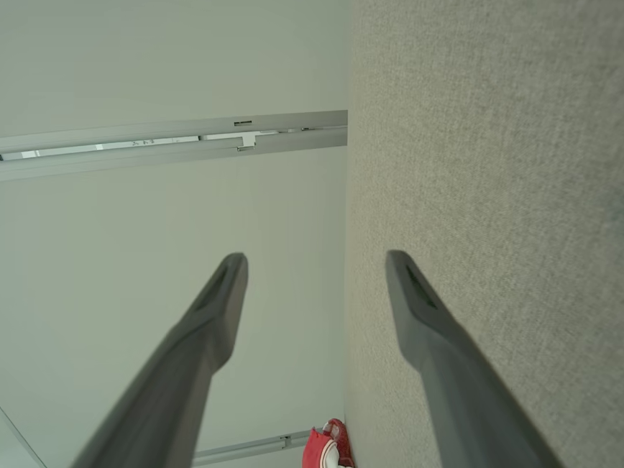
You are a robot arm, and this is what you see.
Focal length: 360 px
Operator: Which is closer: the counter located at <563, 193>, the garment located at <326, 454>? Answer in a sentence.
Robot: For the counter located at <563, 193> versus the garment located at <326, 454>, closer to the camera is the counter.
